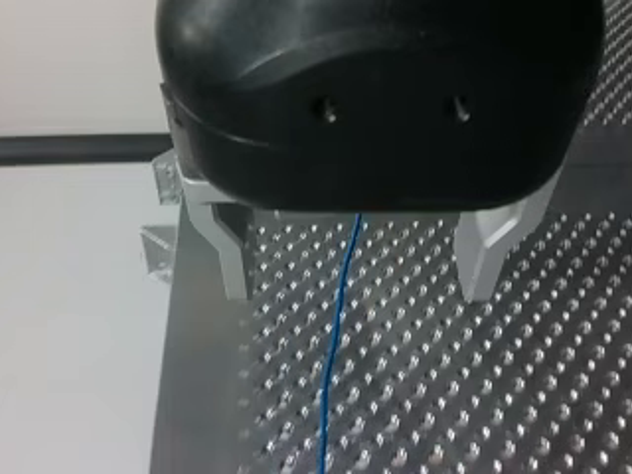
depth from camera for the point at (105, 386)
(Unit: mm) Roughly 381mm.
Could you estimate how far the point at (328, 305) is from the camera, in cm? Approximately 40.4cm.
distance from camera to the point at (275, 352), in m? It's 0.372m away.
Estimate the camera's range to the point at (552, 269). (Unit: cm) Roughly 43.6cm from the viewpoint.
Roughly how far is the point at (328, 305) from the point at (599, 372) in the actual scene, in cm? About 17.3cm, straight-line.
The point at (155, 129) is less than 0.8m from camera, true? Yes.
